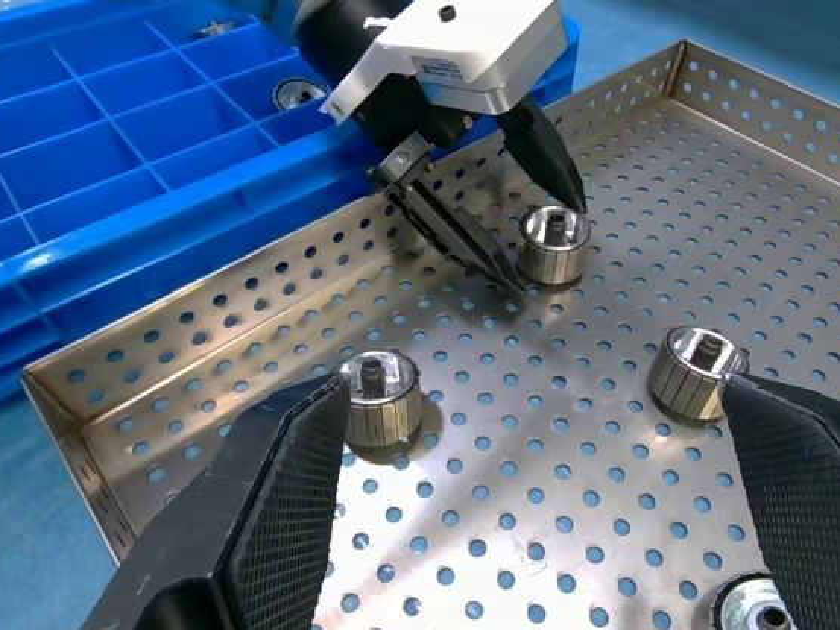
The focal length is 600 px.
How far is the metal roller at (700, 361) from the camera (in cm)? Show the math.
True size ≈ 3.5 cm
Opposite edges: (672, 410), (717, 334)
Apparent size = √((717 − 672)² + (410 − 334)²) = 88 px
Depth = focal length × true size / apparent size = 600 × 3.5 / 88 = 23.9 cm
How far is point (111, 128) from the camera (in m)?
0.306
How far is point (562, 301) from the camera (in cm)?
28.4
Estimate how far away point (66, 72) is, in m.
0.367
